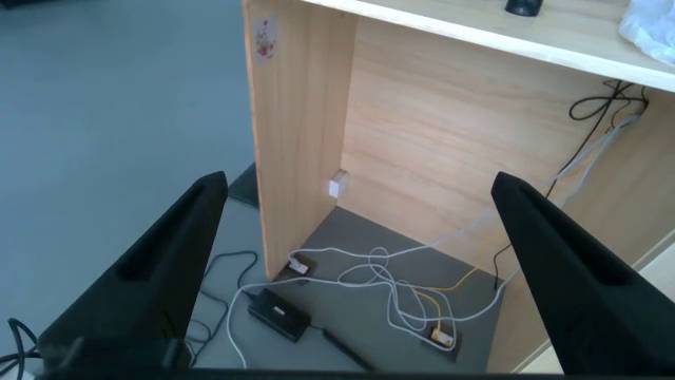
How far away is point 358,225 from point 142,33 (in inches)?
84.83

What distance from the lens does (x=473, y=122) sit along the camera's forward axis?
2.951ft

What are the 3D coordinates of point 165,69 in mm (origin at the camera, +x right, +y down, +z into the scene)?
(-998, -724, 2021)

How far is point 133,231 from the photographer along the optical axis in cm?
122.3

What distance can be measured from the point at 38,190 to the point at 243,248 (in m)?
0.876

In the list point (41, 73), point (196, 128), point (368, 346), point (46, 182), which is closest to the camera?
point (368, 346)

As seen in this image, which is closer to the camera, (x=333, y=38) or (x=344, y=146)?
(x=333, y=38)

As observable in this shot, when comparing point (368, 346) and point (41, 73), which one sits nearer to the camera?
point (368, 346)

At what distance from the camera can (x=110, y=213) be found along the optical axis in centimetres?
127.2

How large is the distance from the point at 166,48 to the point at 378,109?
1.846 metres

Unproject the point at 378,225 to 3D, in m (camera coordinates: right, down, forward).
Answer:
(0.151, 0.115, 1.258)

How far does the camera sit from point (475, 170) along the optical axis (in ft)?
3.191

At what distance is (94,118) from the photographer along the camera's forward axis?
1.691 metres

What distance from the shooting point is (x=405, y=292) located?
108.3 centimetres

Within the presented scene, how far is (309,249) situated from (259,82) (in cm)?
55.8

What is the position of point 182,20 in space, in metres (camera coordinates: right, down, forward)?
(-1.106, -1.247, 2.502)

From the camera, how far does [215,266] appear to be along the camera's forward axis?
1.115 m

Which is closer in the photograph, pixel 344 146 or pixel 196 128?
pixel 344 146

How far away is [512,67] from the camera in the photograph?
786mm

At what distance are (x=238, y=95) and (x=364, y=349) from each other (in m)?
1.424

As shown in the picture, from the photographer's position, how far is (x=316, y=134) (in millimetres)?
949

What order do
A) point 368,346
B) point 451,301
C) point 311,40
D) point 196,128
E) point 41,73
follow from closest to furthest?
point 311,40
point 368,346
point 451,301
point 196,128
point 41,73

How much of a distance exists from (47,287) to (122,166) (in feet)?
1.888
